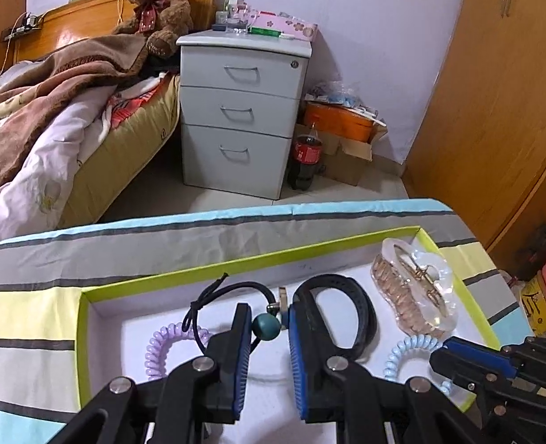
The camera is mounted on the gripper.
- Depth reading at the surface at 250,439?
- about 0.118 metres
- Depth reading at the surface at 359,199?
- about 1.174 metres
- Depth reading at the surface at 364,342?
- about 0.159 metres
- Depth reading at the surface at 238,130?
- about 0.876 metres
